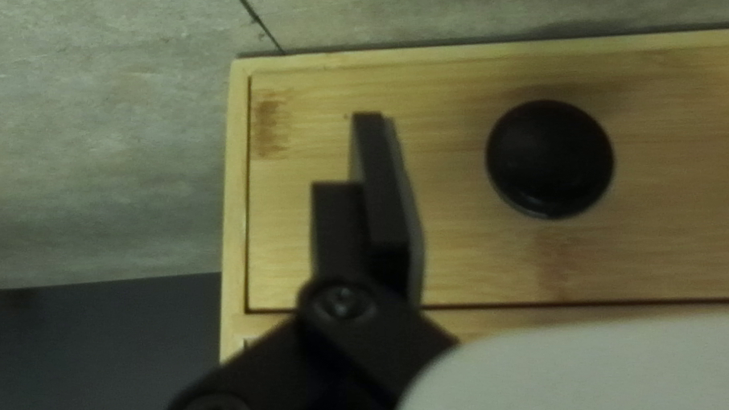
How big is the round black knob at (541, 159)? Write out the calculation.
Real span: about 3.0 cm
Edge pixels: (487, 169), (612, 148)
Span in pixels = sqrt((612 - 487)^2 + (169 - 148)^2) = 127 px
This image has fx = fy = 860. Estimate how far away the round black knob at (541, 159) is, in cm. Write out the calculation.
Distance from the camera = focal length * real span / span in pixels = 860 * 3.0 / 127 = 20.3 cm
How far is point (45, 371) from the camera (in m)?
0.598
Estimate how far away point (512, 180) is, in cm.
21.2
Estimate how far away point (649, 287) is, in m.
0.220
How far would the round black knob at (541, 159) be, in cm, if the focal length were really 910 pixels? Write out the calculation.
Distance from the camera = focal length * real span / span in pixels = 910 * 3.0 / 127 = 21.5 cm
